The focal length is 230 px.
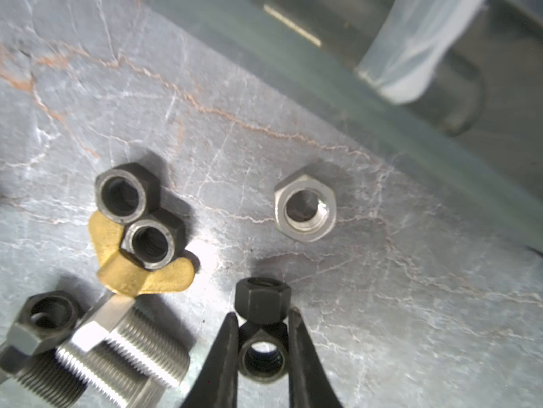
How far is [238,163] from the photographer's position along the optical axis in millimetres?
96

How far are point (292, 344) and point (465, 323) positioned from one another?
0.09 meters

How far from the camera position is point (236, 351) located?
0.262 ft

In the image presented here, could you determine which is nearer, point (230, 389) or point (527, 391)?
point (230, 389)

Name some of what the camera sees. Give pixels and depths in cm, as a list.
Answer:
- black hex nut (260, 360): 9.1 cm
- silver nut (305, 212): 10.2 cm
- brass wing nut (142, 278): 9.3 cm

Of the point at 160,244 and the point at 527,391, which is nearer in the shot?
the point at 160,244

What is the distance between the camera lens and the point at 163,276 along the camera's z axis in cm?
9.7

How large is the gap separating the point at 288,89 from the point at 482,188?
0.09 m

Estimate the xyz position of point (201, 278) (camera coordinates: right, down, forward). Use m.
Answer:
(-0.034, 0.033, 0.108)

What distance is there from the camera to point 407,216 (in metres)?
0.10

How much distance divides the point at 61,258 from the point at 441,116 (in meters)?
0.17

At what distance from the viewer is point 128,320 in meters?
0.10

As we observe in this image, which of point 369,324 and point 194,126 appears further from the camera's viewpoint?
point 369,324

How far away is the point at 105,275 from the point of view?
0.283 feet

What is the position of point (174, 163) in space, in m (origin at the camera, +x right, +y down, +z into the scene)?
(-0.042, -0.016, 0.095)

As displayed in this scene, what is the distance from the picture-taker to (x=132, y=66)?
0.280 ft

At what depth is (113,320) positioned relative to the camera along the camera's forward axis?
88 millimetres

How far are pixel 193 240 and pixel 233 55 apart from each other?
2.88 inches
